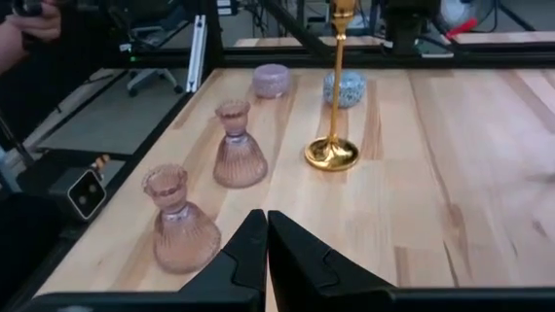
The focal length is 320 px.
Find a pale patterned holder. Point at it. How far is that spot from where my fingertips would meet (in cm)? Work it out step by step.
Where the fingertips would meet: pixel (272, 227), depth ≈ 10.9 cm
Pale patterned holder: pixel (240, 170), depth ≈ 37.2 cm
Forward = object depth - fingertip depth = 37.2 - 10.9 = 26.3 cm
Right of the fingertips ≈ -1.2 cm
Down from the fingertips ≈ -2.2 cm
Total distance = √(forward² + right² + down²) = √(26.3² + (-1.2)² + (-2.2)²) = 26.4 cm
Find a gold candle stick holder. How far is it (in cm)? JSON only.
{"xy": [331, 154], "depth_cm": 39.1}
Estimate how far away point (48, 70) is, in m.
2.433
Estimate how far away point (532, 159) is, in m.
0.358
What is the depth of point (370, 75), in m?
0.564
